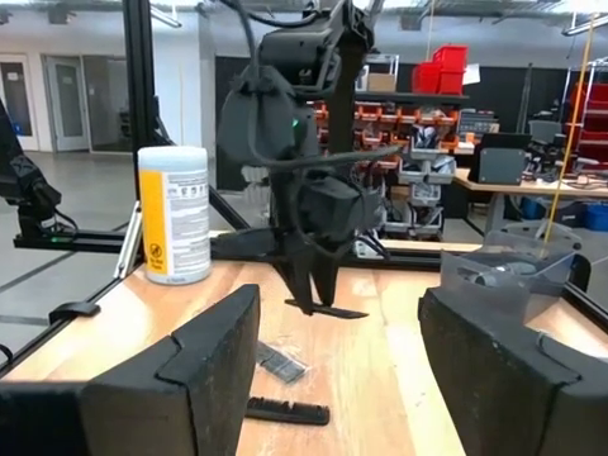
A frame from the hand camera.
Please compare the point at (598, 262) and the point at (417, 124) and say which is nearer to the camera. point at (417, 124)
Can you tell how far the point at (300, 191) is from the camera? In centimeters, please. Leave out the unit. 38
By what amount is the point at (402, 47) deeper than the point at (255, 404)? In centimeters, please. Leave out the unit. 433
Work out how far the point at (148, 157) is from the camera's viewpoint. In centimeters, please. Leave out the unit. 62
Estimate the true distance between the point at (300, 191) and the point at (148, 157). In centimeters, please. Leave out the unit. 34
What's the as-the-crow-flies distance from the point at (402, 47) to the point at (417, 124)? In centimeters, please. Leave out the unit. 287
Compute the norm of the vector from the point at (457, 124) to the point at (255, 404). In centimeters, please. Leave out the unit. 232
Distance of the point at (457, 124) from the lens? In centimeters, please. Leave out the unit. 237
